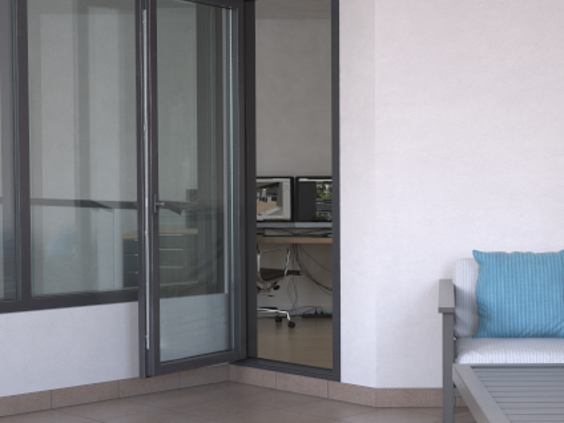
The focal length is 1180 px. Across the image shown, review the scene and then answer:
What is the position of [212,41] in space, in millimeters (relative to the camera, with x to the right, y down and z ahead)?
(-376, -919, 6440)

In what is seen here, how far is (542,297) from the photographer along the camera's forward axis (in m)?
5.33

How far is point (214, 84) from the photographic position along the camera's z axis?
646 centimetres

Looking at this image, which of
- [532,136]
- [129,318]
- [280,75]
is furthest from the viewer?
[280,75]

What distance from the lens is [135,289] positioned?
251 inches

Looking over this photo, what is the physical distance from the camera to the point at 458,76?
5823 millimetres

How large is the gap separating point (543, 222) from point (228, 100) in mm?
1880

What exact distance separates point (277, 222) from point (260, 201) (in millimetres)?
245

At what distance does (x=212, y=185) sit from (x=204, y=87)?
1.75ft

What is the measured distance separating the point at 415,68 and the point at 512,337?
4.69ft

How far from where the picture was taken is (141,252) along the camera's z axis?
238 inches

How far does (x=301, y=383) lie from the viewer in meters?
6.29

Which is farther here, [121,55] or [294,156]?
[294,156]

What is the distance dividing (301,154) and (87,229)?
187 inches

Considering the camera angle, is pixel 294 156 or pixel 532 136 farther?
pixel 294 156

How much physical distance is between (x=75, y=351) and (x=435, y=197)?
6.52ft

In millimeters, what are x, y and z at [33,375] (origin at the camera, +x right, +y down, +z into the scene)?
(-1224, 813, 5894)

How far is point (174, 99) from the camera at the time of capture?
6214mm

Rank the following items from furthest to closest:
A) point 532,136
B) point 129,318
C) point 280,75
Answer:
point 280,75 → point 129,318 → point 532,136

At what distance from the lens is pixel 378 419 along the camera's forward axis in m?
5.59

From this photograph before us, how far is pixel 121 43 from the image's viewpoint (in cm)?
629

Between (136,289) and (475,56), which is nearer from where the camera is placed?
(475,56)

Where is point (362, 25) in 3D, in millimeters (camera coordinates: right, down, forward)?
(404, -928, 5902)
